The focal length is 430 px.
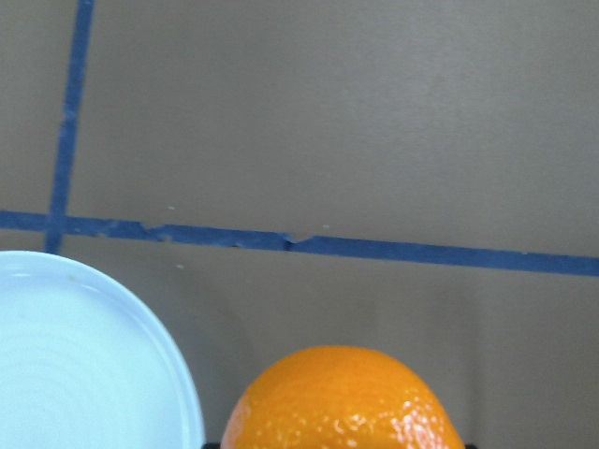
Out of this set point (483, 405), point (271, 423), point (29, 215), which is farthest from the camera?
point (29, 215)

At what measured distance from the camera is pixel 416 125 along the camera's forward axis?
0.773 ft

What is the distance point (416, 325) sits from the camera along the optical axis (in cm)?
22.2

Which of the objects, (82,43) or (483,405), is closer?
(483,405)

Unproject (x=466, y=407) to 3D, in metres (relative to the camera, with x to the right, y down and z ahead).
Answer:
(0.083, 0.092, 0.215)

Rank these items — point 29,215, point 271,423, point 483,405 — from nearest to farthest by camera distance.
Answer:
point 271,423 → point 483,405 → point 29,215

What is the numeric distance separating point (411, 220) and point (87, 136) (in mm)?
185

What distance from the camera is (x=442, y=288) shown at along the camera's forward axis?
0.224 meters

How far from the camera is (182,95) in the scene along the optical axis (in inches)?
9.61

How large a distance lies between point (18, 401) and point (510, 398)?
25.1 cm

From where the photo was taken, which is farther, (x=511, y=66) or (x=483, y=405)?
(x=511, y=66)

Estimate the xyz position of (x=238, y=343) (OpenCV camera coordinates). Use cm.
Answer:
(-3.2, 6.3, 22.5)

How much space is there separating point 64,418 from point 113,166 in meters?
0.134

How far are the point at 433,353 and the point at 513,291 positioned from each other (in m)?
0.052

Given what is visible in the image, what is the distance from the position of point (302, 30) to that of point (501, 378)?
0.214m

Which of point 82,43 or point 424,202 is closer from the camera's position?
point 424,202

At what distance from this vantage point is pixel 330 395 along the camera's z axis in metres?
0.151

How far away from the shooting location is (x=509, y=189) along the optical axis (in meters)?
0.229

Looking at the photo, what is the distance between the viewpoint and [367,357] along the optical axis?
0.553 feet

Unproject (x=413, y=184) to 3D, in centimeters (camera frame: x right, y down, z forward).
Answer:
(6.0, -2.1, 23.1)

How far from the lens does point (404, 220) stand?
229mm

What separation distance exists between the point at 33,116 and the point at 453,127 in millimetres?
236

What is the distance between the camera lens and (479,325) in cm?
22.0
